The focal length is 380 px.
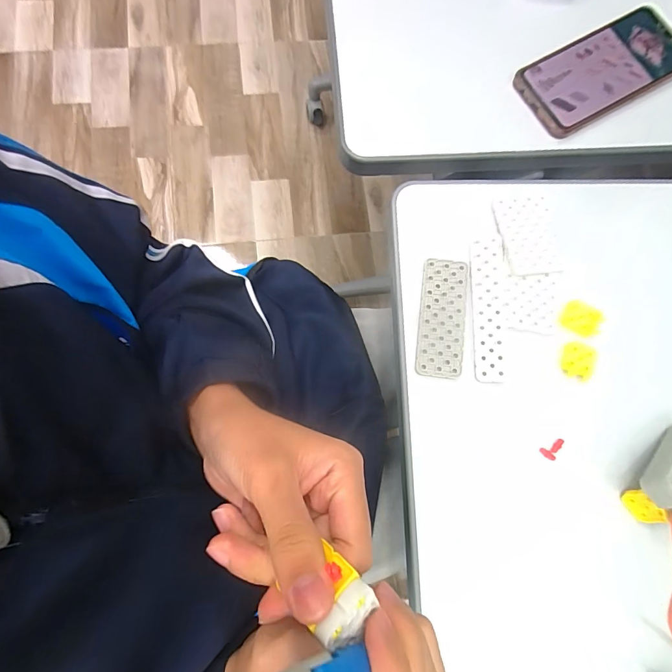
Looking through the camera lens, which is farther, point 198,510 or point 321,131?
point 321,131

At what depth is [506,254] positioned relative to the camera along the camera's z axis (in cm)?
32.7

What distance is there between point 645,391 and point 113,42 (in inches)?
56.69

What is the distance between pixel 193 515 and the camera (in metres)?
0.267

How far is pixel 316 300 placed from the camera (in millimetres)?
455

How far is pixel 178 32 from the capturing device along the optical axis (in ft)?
3.632

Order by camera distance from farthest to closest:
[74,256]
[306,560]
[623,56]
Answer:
[623,56] → [74,256] → [306,560]

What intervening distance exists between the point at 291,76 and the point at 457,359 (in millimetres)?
1102

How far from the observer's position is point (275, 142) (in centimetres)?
105.4

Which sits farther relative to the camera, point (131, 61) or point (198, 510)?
point (131, 61)

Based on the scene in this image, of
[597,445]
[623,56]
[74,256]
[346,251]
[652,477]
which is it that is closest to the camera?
[74,256]

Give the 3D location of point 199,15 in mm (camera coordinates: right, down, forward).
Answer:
(-379, -883, 1116)

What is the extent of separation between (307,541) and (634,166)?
1.493 ft

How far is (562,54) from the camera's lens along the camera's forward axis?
373 mm

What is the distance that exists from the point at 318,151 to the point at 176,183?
38.4 cm

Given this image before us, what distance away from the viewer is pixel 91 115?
1063 mm

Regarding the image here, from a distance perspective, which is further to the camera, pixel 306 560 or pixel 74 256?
pixel 74 256

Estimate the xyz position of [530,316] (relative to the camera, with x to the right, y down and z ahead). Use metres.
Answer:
(0.162, -0.015, 0.322)

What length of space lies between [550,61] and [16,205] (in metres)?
0.442

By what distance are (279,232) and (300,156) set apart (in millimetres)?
213

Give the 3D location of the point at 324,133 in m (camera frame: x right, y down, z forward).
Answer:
(-0.031, -0.545, 1.079)

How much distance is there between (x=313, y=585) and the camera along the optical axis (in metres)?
0.134

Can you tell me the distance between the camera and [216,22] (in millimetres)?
1110
